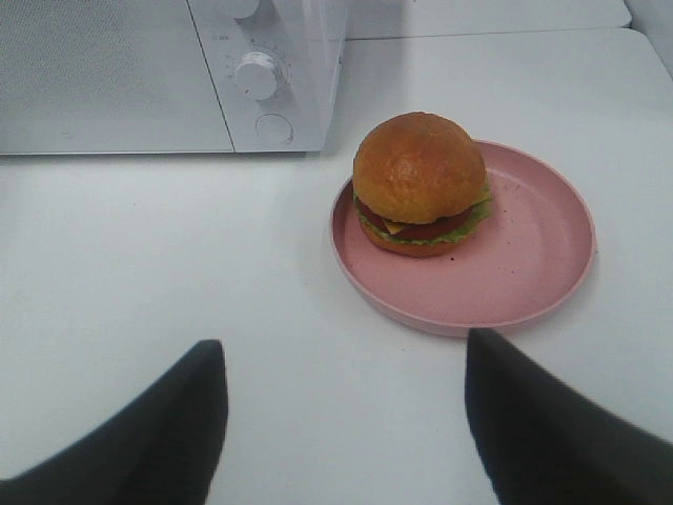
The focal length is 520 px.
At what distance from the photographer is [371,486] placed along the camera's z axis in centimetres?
33.4

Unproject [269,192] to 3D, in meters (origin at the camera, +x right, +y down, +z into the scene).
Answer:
(-0.065, -0.041, 0.512)

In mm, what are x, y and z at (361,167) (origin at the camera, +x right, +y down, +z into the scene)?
(19, -52, 407)

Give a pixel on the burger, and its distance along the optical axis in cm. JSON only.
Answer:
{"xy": [419, 181], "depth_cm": 38.1}

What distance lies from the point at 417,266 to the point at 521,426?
34.9 cm

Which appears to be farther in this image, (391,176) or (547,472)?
(391,176)

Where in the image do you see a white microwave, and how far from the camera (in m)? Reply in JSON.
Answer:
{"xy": [126, 74], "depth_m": 0.468}

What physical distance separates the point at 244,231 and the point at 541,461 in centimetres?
41.6

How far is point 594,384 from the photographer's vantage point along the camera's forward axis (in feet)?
1.199

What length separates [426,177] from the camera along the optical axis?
1.249 feet

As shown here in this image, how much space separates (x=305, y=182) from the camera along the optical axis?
1.697ft

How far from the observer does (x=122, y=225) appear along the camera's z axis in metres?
0.499

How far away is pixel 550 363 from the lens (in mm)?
378

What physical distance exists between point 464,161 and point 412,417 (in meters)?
0.184

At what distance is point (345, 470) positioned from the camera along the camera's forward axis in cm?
34.2

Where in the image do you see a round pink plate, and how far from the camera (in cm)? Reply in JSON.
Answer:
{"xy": [514, 263], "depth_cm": 43.3}

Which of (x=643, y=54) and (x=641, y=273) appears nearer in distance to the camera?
(x=641, y=273)

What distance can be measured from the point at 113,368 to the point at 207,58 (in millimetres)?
262

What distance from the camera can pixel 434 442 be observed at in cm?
34.9

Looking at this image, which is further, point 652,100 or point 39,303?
point 652,100
